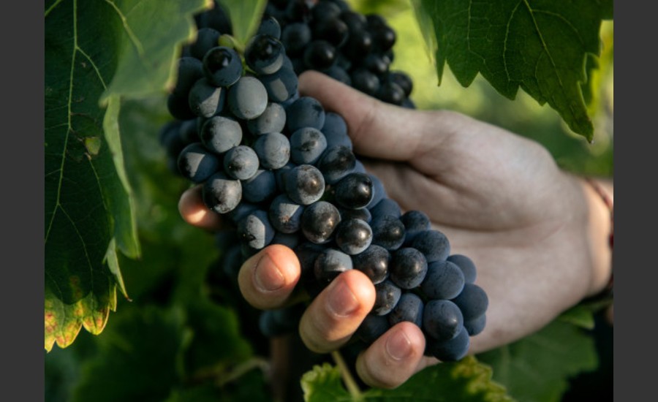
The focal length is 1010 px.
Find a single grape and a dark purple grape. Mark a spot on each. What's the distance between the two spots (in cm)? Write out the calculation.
Single grape: at (442, 281), depth ≈ 33.2 cm
Dark purple grape: at (449, 347), depth ≈ 33.5 cm
Offset in the image plane ≈ 2.3 cm
Depth offset = 33.5 − 33.2 = 0.3 cm
Straight-line distance = √(offset in the image plane² + depth offset²) = √(2.3² + 0.3²) = 2.3 cm
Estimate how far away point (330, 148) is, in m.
0.338
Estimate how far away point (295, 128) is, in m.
0.338
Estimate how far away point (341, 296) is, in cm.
32.2
